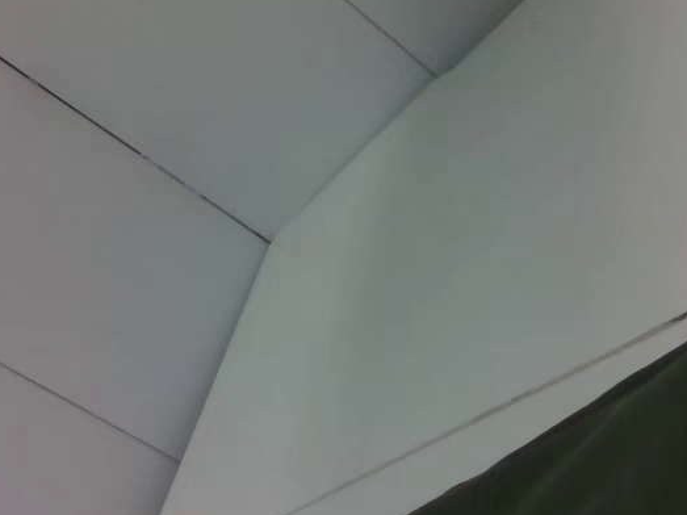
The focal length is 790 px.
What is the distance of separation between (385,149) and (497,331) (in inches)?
20.68

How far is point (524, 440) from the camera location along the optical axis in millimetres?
448

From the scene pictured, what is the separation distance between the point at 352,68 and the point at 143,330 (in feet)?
1.445

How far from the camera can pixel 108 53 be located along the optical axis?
3.453 ft

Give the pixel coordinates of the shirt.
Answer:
[611,501]

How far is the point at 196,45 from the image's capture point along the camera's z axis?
103.8 centimetres

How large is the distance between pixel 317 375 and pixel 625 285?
38.0 centimetres

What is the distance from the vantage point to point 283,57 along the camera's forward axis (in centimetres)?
103.8

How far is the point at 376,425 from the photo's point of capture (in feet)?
1.994

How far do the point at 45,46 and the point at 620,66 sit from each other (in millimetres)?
750

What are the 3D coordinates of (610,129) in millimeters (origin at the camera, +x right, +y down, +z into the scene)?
(191, -91, 580)

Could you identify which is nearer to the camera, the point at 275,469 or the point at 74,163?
the point at 275,469

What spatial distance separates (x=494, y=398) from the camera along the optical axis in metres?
0.498

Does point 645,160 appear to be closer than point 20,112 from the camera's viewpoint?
Yes

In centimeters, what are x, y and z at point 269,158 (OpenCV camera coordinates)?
(-10.5, -14.1, 113.6)

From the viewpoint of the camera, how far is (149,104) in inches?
43.09

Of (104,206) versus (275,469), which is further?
(104,206)

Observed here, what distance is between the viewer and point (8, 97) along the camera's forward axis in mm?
1054
